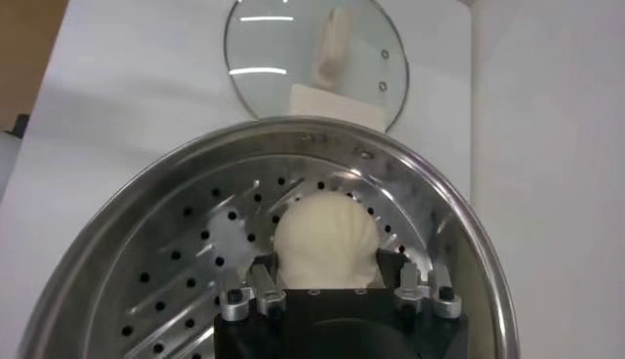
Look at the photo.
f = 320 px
<question>camera to point x=490, y=32 distance pls
Answer in a sentence.</question>
<answer>Point x=490, y=32 is at a depth of 54.8 centimetres.</answer>
<question>So how far away from us is point x=391, y=225 in this picture? Answer in a sentence.</question>
<answer>The distance from the camera to point x=391, y=225 comes out to 29.3 centimetres.</answer>
<question>How far is point x=595, y=313 from where the picture was taken? Answer in a sentence.</question>
<answer>Point x=595, y=313 lies at roughly 33.6 centimetres from the camera.</answer>
<question>distance from camera to point x=396, y=197? Answer in a sentence.</question>
<answer>Along the camera's viewing axis, point x=396, y=197 is 28.6 centimetres out.</answer>
<question>Camera distance of point x=311, y=182? Answer in a sentence.</question>
<answer>The camera sees point x=311, y=182 at a depth of 28.2 centimetres.</answer>
